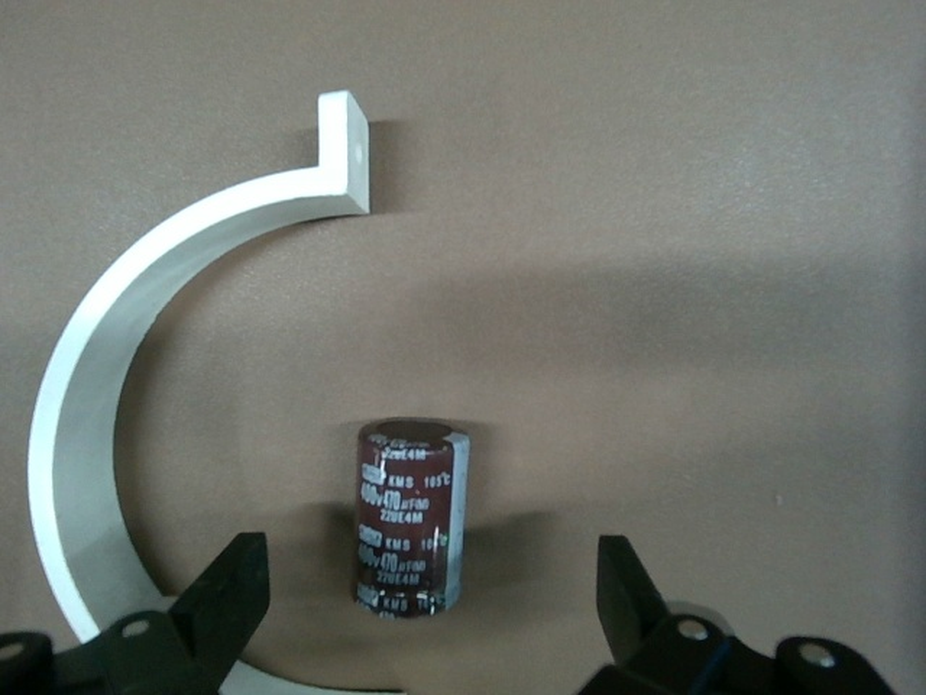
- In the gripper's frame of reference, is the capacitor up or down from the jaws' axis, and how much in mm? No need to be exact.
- Up 23 mm.
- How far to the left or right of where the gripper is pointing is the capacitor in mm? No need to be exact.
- Left 4 mm.
